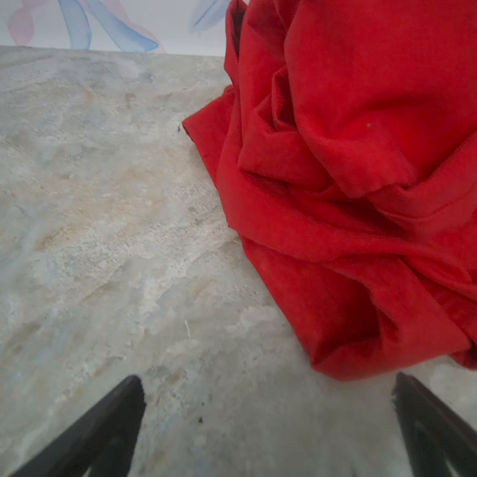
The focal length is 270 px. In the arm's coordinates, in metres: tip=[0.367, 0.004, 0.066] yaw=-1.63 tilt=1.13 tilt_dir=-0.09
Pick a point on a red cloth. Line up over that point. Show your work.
Red cloth: at (386, 143)
Spot straight below the gripper: (261, 411)
Error right in the image: about 0.043 m
Error up in the image: about 0.072 m
Image right, in the arm's axes = (cos(yaw), sin(yaw)) = (cos(-1.63), sin(-1.63)) = (-0.059, -0.998)
Image up, in the arm's axes = (-sin(yaw), cos(yaw)) = (0.998, -0.059)
Move = error right * image right + error up * image up = 0.043 * (-0.059, -0.998) + 0.072 * (0.998, -0.059) = (0.069, -0.047) m
New position = tip + move = (0.367, 0.004) + (0.069, -0.047) = (0.436, -0.043) m
Distance to move = sqrt(0.069^2 + (-0.047)^2) = 0.083 m
Lined up to begin with (within 0.02 m)? 0.083 >= 0.02, so no
